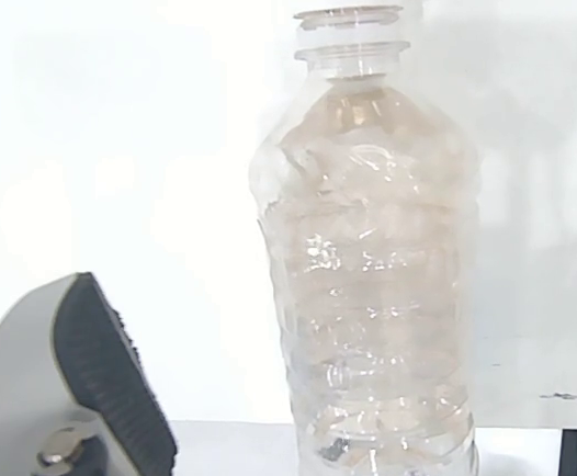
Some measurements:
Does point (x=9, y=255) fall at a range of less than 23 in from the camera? yep
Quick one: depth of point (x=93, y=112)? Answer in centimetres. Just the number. 20.5
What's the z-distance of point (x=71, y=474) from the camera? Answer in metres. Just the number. 0.085
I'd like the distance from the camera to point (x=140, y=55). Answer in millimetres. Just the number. 194
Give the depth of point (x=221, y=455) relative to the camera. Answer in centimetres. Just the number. 102.2
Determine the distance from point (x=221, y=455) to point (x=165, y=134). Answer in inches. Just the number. 37.3
